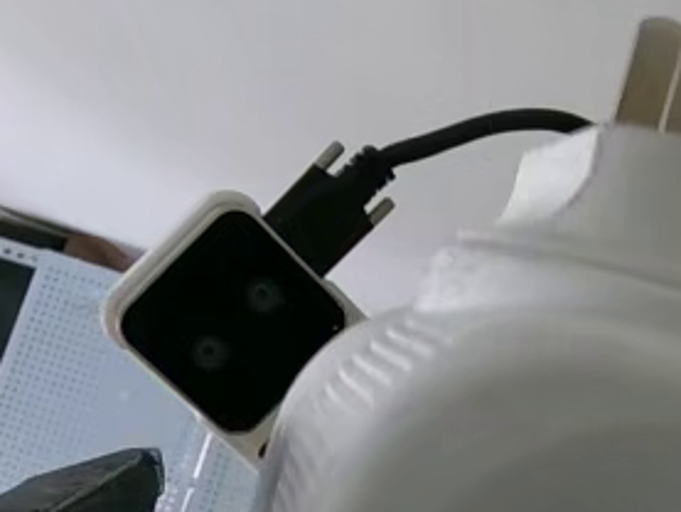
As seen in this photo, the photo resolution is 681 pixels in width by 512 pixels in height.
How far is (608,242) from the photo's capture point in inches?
3.22

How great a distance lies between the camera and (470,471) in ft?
0.229

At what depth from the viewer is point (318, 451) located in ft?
0.252

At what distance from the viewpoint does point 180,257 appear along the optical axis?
233 millimetres

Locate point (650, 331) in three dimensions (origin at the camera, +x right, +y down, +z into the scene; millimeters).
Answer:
(25, 6, 75)

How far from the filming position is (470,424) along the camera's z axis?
7.0 cm

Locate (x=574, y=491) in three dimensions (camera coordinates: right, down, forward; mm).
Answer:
(18, 18, 70)

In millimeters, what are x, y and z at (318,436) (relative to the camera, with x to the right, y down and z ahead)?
(-2, 15, 78)

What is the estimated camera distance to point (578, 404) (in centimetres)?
7.0

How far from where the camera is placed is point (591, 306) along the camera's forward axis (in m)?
0.077

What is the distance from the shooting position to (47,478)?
0.087m

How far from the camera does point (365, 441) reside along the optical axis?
0.072 m

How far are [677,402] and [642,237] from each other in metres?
0.016

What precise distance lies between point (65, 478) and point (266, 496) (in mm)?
18
